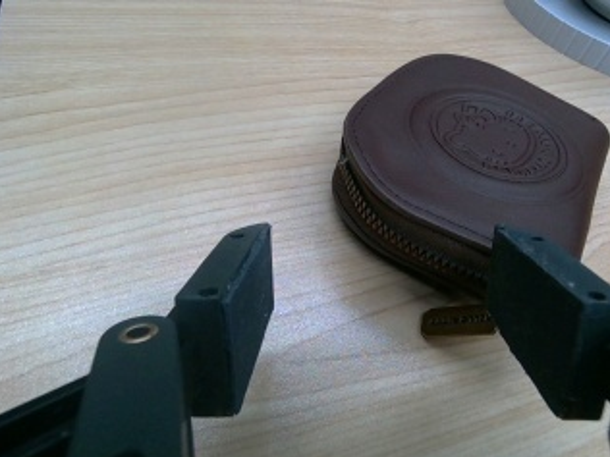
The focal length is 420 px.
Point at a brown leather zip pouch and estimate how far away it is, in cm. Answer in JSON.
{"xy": [473, 153], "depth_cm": 13.8}
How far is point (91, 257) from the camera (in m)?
0.129
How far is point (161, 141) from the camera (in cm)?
16.2
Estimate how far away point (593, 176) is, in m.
0.146
